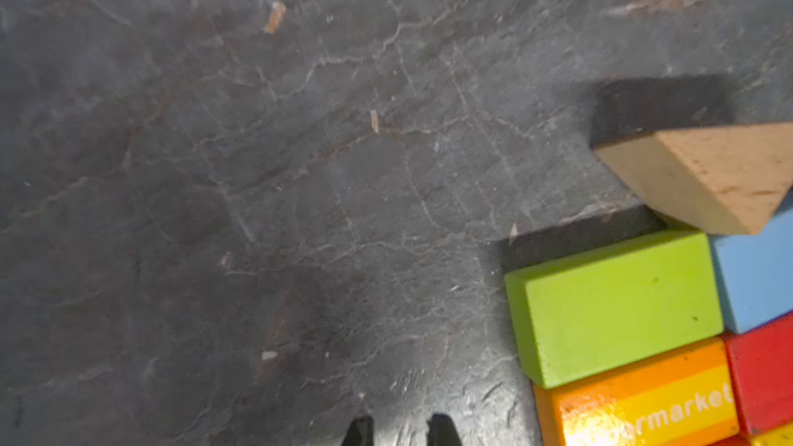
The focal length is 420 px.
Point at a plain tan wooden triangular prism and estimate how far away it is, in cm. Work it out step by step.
Position in the image: (714, 176)
Edge pixels: (713, 127), (720, 233)
Apparent size = √((720 − 713)² + (233 − 127)²) = 106 px
Real size ≈ 3.1 cm
Depth = focal length × real size / apparent size = 420 × 3.1 / 106 = 12.3 cm
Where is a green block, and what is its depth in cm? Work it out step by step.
Position in the image: (608, 305)
Edge pixels: (515, 334), (715, 279)
Apparent size = √((715 − 515)² + (334 − 279)²) = 207 px
Real size ≈ 6.3 cm
Depth = focal length × real size / apparent size = 420 × 6.3 / 207 = 12.8 cm
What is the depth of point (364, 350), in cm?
12.5
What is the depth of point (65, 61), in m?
0.11
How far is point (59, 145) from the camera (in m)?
0.11
